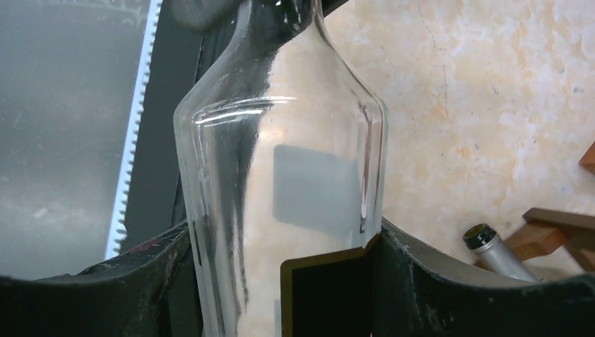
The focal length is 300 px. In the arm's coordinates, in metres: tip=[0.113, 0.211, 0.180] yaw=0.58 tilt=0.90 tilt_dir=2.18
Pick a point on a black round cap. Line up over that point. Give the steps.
Black round cap: at (480, 234)
Where the gripper would land: (289, 212)
Offset right in the image ≈ 0.166 m
Offset up in the image ≈ -0.032 m
Image right, in the arm's axes = (cos(yaw), sin(yaw)) = (cos(0.58), sin(0.58)) = (0.836, 0.548)
Image up, in the arm's axes = (-sin(yaw), cos(yaw)) = (-0.548, 0.836)
Move = offset right * image right + offset up * image up = 0.166 * (0.836, 0.548) + (-0.032) * (-0.548, 0.836) = (0.156, 0.064) m
New position = tip + move = (0.113, 0.211) + (0.156, 0.064) = (0.269, 0.275) m
Distance to move = sqrt(0.156^2 + 0.064^2) = 0.169 m
Lined up before moving (within 0.02 m)? 0.169 >= 0.02, so no
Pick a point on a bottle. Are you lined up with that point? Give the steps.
Bottle: at (279, 117)
Where the gripper would land: (289, 212)
Offset right in the image ≈ 0.001 m
Offset up in the image ≈ 0.032 m
Image right, in the arm's axes = (cos(yaw), sin(yaw)) = (cos(0.58), sin(0.58)) = (0.836, 0.548)
Image up, in the arm's axes = (-sin(yaw), cos(yaw)) = (-0.548, 0.836)
Move = offset right * image right + offset up * image up = 0.001 * (0.836, 0.548) + 0.032 * (-0.548, 0.836) = (-0.017, 0.027) m
New position = tip + move = (0.113, 0.211) + (-0.017, 0.027) = (0.096, 0.238) m
Distance to move = sqrt((-0.017)^2 + 0.027^2) = 0.032 m
Lined up (within 0.02 m)? 0.032 >= 0.02, so no
